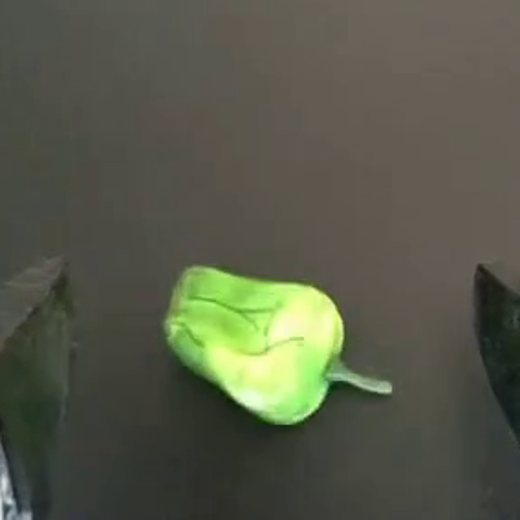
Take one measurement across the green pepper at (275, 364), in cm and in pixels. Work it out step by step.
Physical span ≈ 2.9 cm
Edge pixels: (265, 422), (290, 282)
Span in pixels = √((290 - 265)² + (422 - 282)²) = 142 px
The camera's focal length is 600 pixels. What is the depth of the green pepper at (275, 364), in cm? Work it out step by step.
Depth = focal length · physical span / span in pixels = 600 · 2.9 / 142 = 12.3 cm
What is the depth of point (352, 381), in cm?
12.8
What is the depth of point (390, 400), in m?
0.125
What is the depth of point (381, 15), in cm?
17.7
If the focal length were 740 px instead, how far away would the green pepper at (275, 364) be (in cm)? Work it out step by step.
Depth = focal length · physical span / span in pixels = 740 · 2.9 / 142 = 15.1 cm
